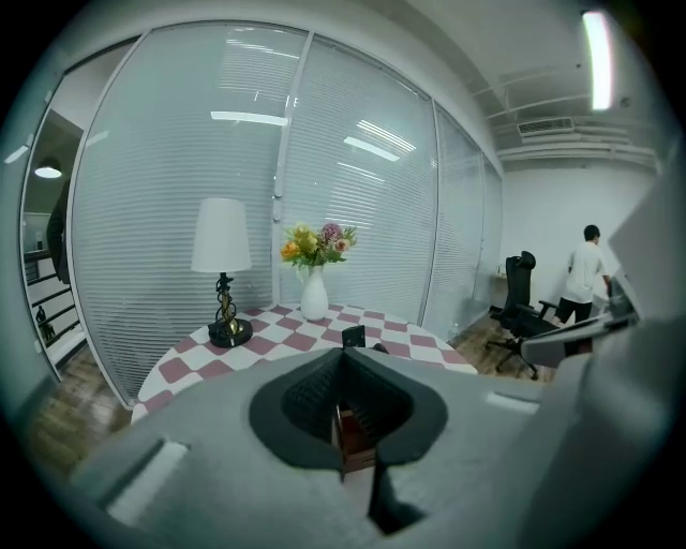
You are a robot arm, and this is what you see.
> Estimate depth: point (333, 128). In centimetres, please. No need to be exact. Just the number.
64
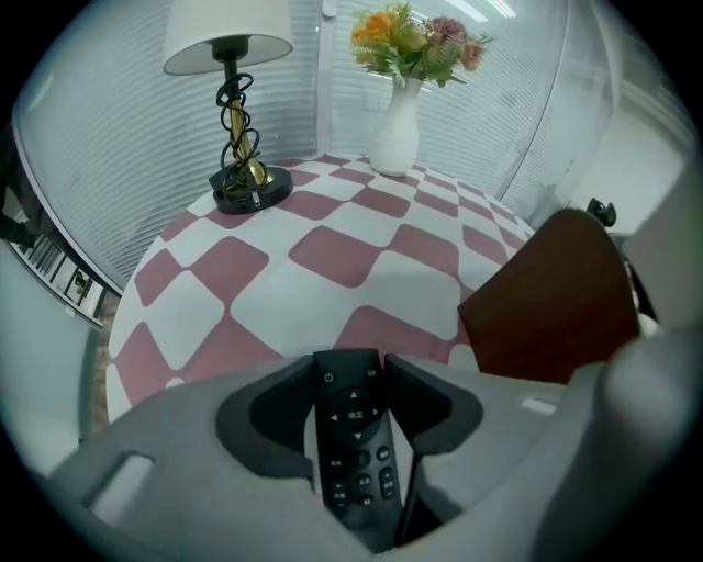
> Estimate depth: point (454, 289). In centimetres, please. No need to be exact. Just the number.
15
